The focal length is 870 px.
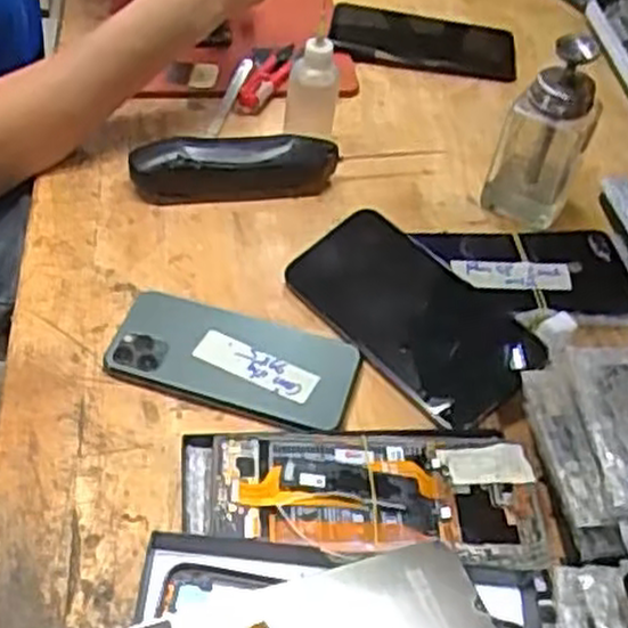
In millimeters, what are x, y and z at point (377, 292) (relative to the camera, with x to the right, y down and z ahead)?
(38, -13, 548)

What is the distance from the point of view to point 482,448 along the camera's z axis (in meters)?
0.459

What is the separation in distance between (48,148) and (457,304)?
0.956 feet

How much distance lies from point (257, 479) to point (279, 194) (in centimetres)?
24.3

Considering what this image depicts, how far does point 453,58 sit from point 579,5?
5.81 inches

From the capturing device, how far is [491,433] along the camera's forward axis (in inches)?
18.62

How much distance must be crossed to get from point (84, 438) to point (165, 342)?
7.5 cm

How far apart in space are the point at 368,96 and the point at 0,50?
288mm

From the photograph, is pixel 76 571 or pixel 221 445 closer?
pixel 76 571

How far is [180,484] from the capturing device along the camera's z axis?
1.467 ft

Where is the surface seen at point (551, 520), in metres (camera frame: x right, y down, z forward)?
(0.123, 0.109, 0.463)

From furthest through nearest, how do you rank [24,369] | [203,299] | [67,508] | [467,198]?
[467,198] > [203,299] > [24,369] > [67,508]

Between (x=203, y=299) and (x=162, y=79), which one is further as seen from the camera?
(x=162, y=79)

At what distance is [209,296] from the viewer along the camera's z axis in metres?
0.548

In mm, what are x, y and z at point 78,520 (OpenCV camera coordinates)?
(-119, 104, 424)

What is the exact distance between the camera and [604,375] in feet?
1.421

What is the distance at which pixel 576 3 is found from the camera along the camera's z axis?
0.820 meters

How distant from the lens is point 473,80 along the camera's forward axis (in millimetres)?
730

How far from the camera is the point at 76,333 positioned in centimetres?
51.1

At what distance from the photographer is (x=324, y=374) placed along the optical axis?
1.655 ft

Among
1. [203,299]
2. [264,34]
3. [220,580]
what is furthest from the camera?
[264,34]

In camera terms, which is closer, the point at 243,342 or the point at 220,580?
the point at 220,580

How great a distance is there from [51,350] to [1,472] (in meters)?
0.087
